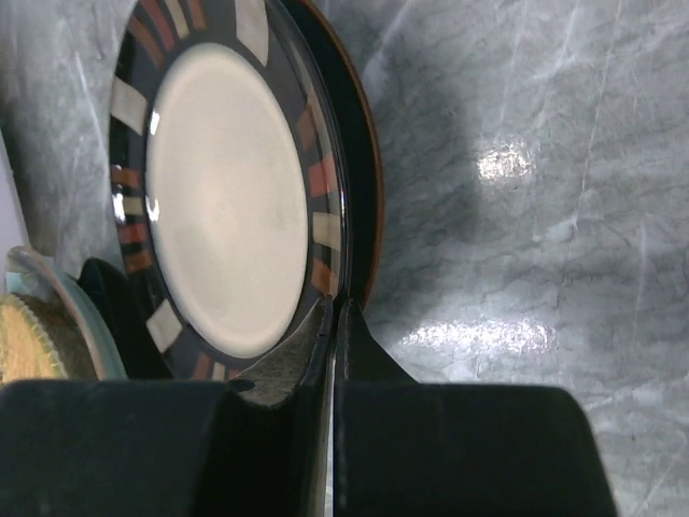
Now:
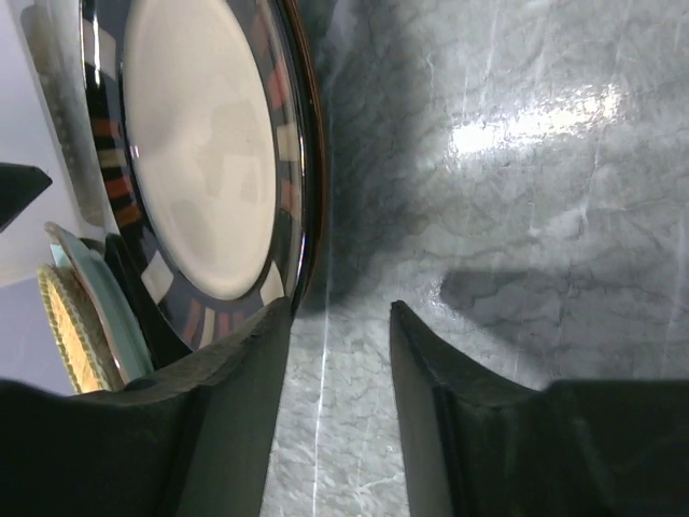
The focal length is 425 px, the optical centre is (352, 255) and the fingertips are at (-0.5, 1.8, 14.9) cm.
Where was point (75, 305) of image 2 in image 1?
[48, 332]
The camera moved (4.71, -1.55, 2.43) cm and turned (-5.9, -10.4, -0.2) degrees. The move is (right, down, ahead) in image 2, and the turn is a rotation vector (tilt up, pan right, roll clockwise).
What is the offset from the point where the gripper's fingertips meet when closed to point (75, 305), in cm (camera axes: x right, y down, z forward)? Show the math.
In image 1: (48, 332)
Lens distortion: small
With the camera's turn undone = (48, 332) rotated by (5.9, 10.4, 0.2) degrees = (155, 281)
Disparity in x = 155 - 75 = 80 px
Pixels from centre = 155 - 352 = -197 px
Depth = (focal length * move right - pixels from centre * move ahead) / disparity = (425 * 4.71 - (-197) * 2.43) / 80 = (2001.75 - (-478.71)) / 80 = 2480.46 / 80 = 31.0 cm
Right of the camera ≈ -20.4 cm
Down from the camera ≈ 3.7 cm
Offset = (right, down, depth) - fingertips = (-20.4, 3.7, 31.0) - (-0.5, 1.8, 14.9) = (-19.9, 1.9, 16.1) cm
Would the fingertips close on that exact spot? no
